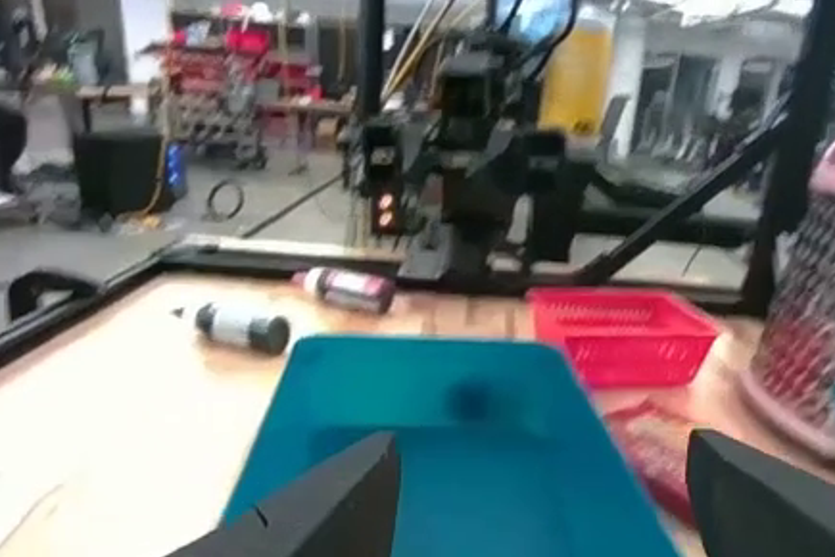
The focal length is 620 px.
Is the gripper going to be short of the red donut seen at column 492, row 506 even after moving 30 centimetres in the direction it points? I can't tell, because I don't see any red donut.
